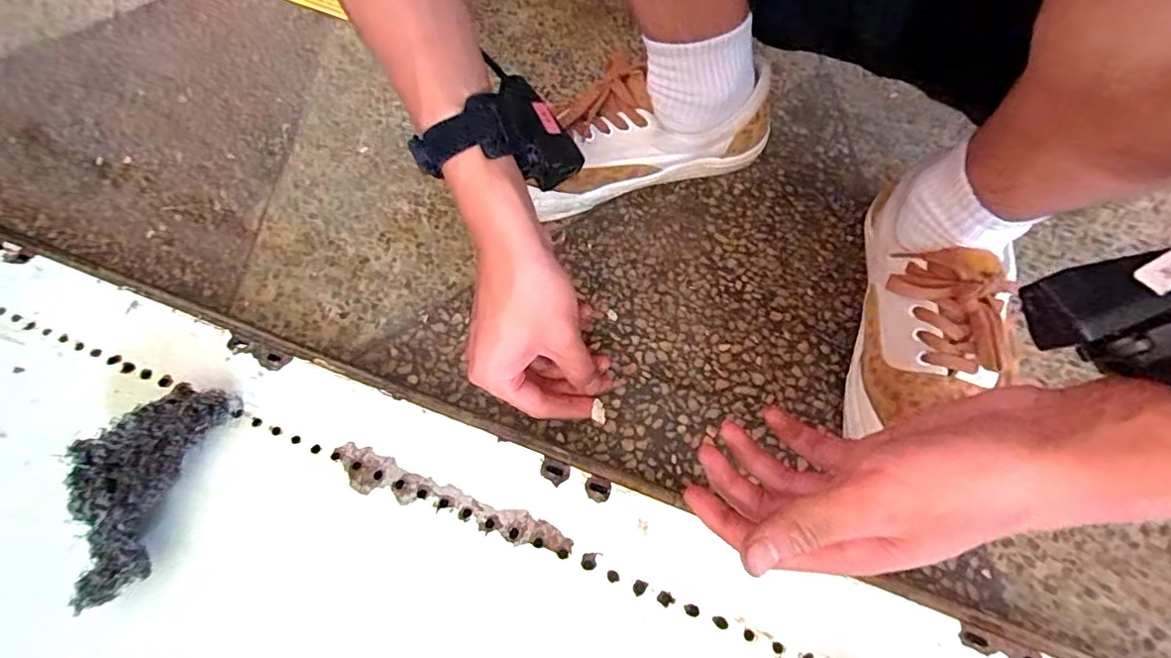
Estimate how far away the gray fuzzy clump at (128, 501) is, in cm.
33.6
